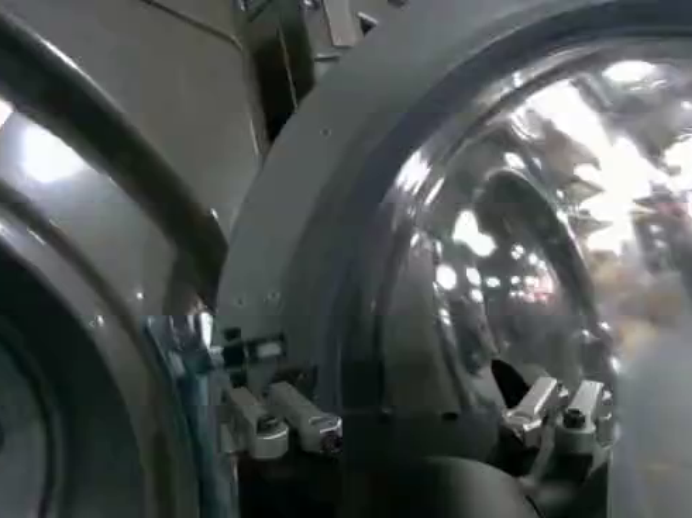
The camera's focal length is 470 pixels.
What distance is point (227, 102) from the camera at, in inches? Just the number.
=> 14.4
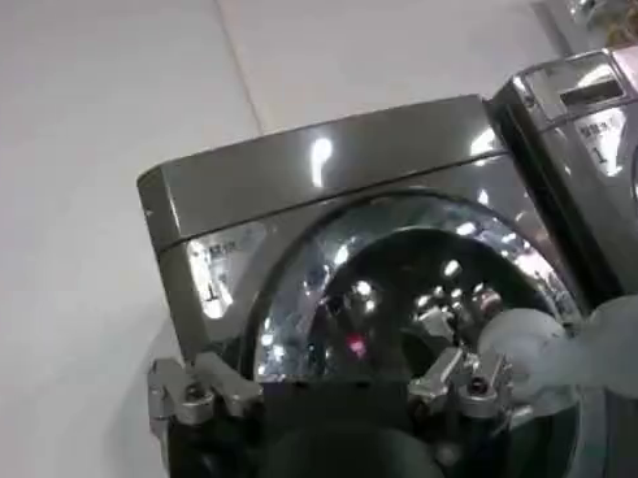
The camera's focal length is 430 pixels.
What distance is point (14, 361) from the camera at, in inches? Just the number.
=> 56.4
